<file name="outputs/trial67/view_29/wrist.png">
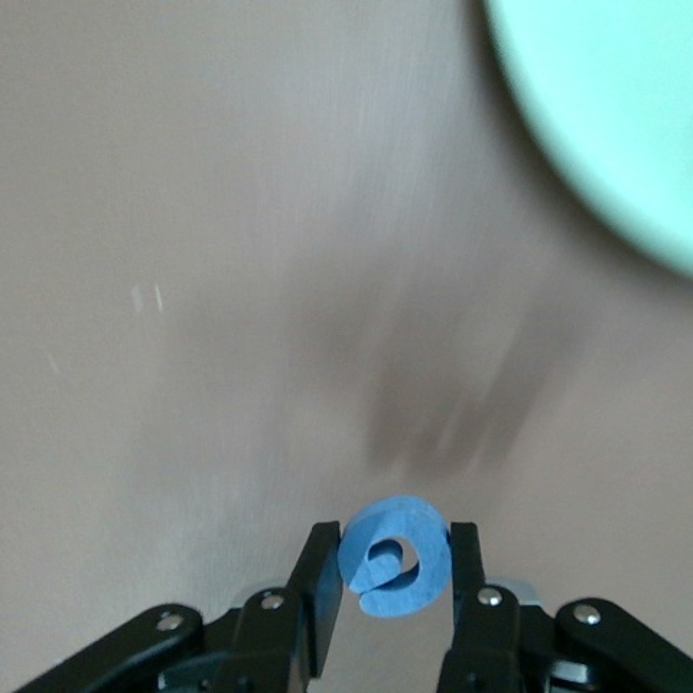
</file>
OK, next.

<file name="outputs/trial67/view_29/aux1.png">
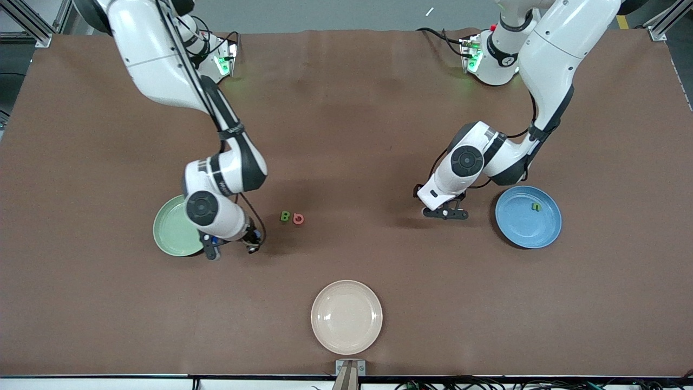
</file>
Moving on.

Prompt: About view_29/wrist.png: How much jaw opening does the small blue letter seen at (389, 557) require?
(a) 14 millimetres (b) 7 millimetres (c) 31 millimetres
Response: (c)

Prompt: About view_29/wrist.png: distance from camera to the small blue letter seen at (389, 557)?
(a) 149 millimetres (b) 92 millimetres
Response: (a)

